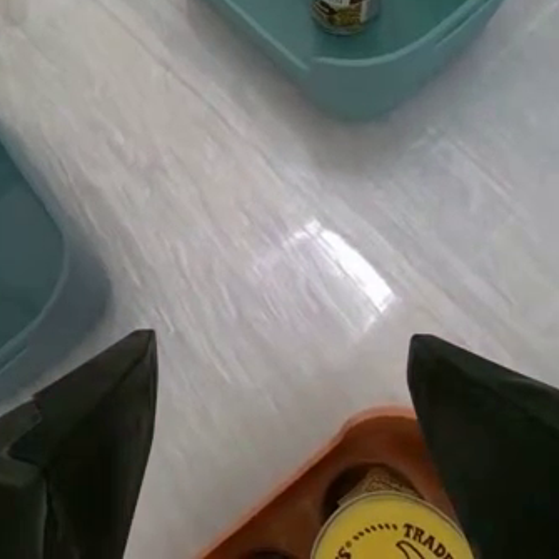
Q: how far r the fingers from the yellow lid
Report lengths in meters.
A: It measures 0.085 m.
Q: Estimate the sideways and vertical offset of the dark-lidded jar at column 346, row 19 from the gripper's line of sight. Report lengths in meters.
A: Needs 0.051 m right and 0.077 m up to point at the dark-lidded jar at column 346, row 19.
Q: How far should the end effector advance along its axis to be level with the dark-lidded jar at column 346, row 19, in meters?
A: Estimated 0.237 m.
